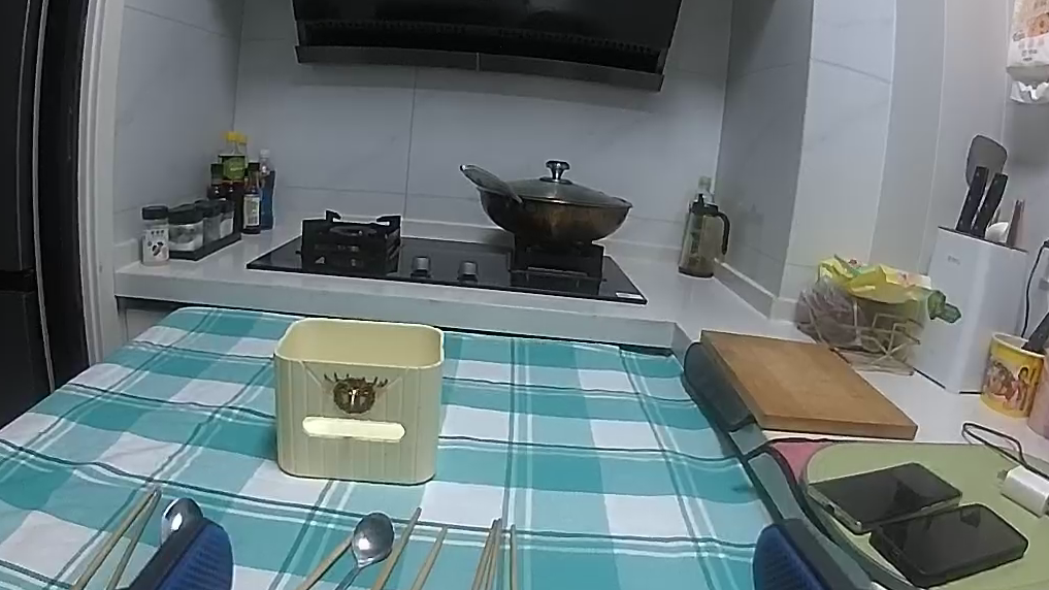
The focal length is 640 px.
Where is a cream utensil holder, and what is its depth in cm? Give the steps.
Pixel: (359, 390)
Opposite edges: (276, 395), (441, 406)
Span in pixels = √((441 - 276)² + (406 - 395)²) = 165 px
True span ≈ 15.6 cm
Depth = focal length · true span / span in pixels = 640 · 15.6 / 165 = 60.5 cm
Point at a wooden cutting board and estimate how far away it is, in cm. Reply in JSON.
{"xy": [795, 385], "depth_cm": 72.4}
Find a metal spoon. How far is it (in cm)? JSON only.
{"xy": [371, 538], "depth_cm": 49.2}
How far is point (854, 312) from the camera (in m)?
0.933
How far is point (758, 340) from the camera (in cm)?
89.7
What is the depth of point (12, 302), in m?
0.992
